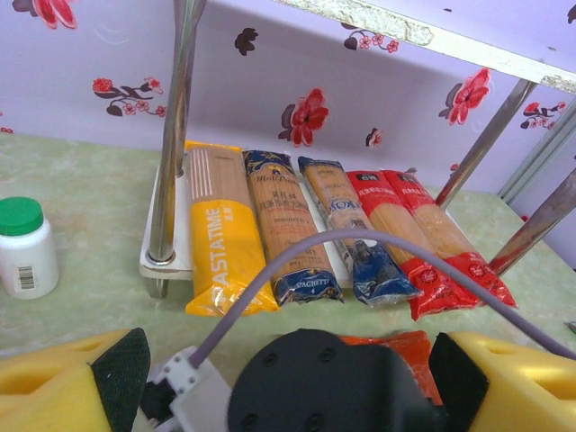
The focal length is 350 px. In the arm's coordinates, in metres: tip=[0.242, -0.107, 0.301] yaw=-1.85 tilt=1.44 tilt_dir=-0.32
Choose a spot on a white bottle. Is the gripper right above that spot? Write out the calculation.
White bottle: at (29, 265)
Where the gripper would land: (242, 422)
Offset right in the picture ≈ -0.199 m
Offset up in the picture ≈ 0.178 m
Picture right, in the arm's axes = (cos(yaw), sin(yaw)) = (cos(-1.85), sin(-1.85)) = (-0.276, -0.961)
Picture up, in the arm's axes = (-sin(yaw), cos(yaw)) = (0.961, -0.276)
Move = offset right × picture right + offset up × picture up = -0.199 × (-0.276, -0.961) + 0.178 × (0.961, -0.276) = (0.226, 0.142) m
Target = tip + move = (0.242, -0.107) + (0.226, 0.142) = (0.468, 0.035) m
Length of the move = √(0.226² + 0.142²) = 0.267 m
Lined up (within 0.02 m)? 0.267 ≥ 0.02, so no
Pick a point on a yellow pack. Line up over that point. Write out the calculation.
Yellow pack: at (225, 238)
Where the gripper would land: (242, 422)
Offset right in the picture ≈ -0.022 m
Offset up in the picture ≈ 0.230 m
Picture right, in the arm's axes = (cos(yaw), sin(yaw)) = (cos(-1.85), sin(-1.85)) = (-0.276, -0.961)
Picture up, in the arm's axes = (-sin(yaw), cos(yaw)) = (0.961, -0.276)
Move = offset right × picture right + offset up × picture up = -0.022 × (-0.276, -0.961) + 0.230 × (0.961, -0.276) = (0.227, -0.042) m
Target = tip + move = (0.242, -0.107) + (0.227, -0.042) = (0.469, -0.149) m
Length of the move = √(0.227² + (-0.042)²) = 0.231 m
Already lined up (within 0.02 m)? 0.231 ≥ 0.02, so no
